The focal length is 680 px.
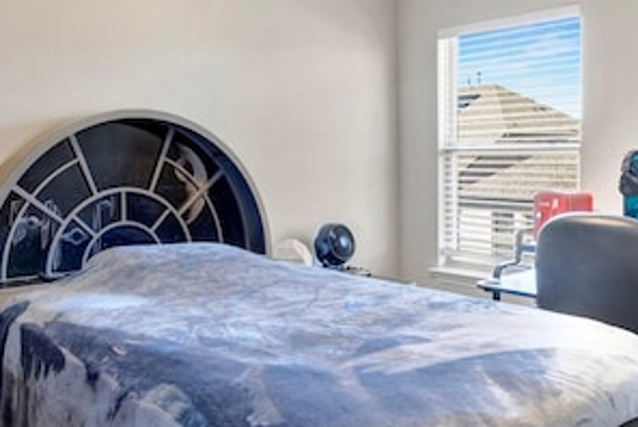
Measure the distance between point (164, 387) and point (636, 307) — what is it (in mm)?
1735

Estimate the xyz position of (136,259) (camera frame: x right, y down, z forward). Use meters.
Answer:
(-0.78, 0.20, 2.84)

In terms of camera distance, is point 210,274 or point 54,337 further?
point 210,274

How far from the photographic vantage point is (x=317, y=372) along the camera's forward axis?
176cm

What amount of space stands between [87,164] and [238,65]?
43.0 inches

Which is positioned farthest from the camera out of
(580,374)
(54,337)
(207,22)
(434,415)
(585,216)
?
(207,22)

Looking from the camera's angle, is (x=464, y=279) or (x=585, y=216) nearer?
(x=585, y=216)

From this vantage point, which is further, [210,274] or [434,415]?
[210,274]

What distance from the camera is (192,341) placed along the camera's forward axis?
2.01 meters

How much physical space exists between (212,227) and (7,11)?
1.47 m

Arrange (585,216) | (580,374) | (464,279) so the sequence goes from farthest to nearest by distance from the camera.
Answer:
(464,279)
(585,216)
(580,374)

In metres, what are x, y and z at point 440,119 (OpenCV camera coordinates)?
(0.76, -0.61, 4.46)

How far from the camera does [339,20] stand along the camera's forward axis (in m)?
4.25

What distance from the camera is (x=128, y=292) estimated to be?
2.64 m

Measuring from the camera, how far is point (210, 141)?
3406 millimetres

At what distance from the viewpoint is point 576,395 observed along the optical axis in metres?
1.72

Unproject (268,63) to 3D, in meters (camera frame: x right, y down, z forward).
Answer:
(-0.31, -0.87, 3.89)

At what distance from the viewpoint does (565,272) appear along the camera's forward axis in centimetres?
272

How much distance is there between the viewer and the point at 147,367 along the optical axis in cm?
183

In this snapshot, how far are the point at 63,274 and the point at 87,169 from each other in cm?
50

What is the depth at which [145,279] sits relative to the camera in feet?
8.88

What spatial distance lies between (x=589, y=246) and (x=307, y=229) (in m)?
1.84

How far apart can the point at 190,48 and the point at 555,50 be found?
2018 mm
